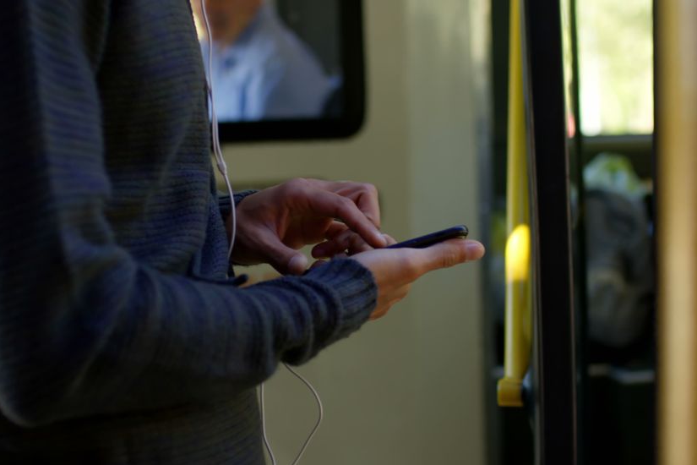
Query: What is the distance between the camera and the smartphone seen at <433, 237>? In meters, please. Digits only.
Result: 1.49
